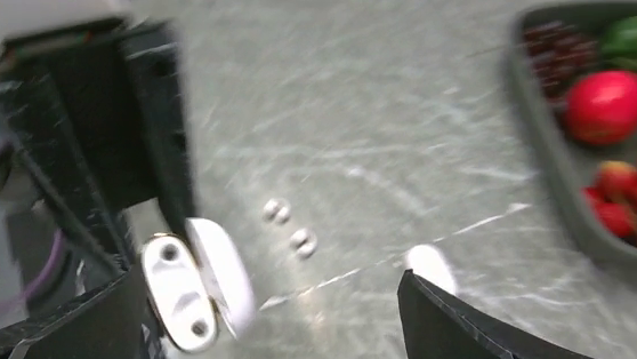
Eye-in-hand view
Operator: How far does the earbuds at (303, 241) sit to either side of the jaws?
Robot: 0.022 m right
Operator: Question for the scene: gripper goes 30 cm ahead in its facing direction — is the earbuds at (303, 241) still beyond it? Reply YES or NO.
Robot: NO
